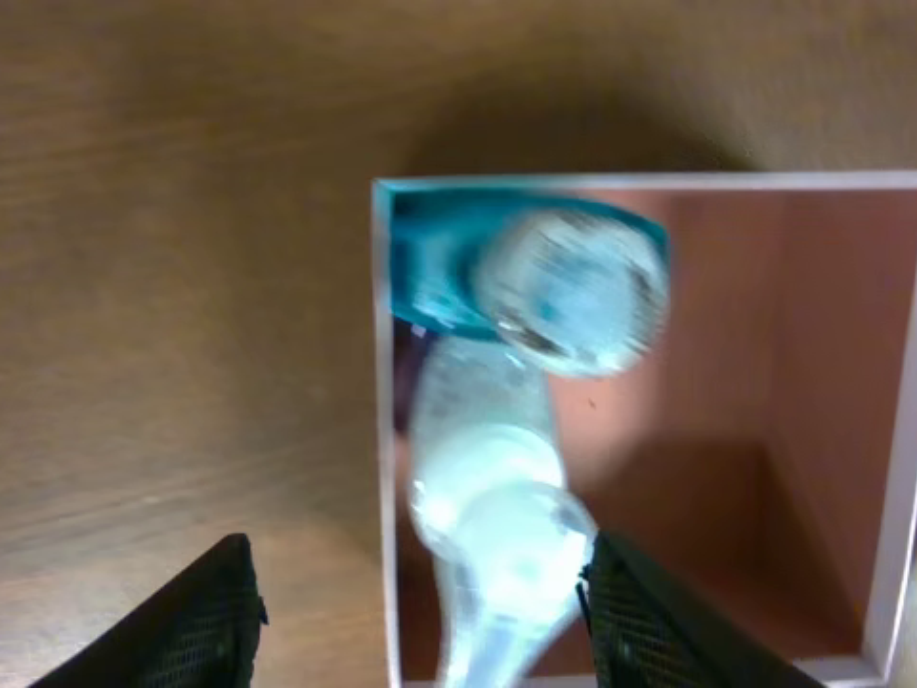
**Question:** In the left-right direction, how far is the teal bottle @ x=446, y=249 from the fingers?
**Answer:** 0.5 centimeters right

**Question:** Where is the teal bottle @ x=446, y=249 vertically relative to where my hand is pointing, in the wrist camera image?
A: 2.6 centimeters up
B: 2.6 centimeters down
**Answer:** A: 2.6 centimeters up

**Question:** Teleop check — nudging the hand 3.5 centimeters forward, would it still be short of the teal bottle @ x=446, y=249?
A: No
B: Yes
**Answer:** B: Yes

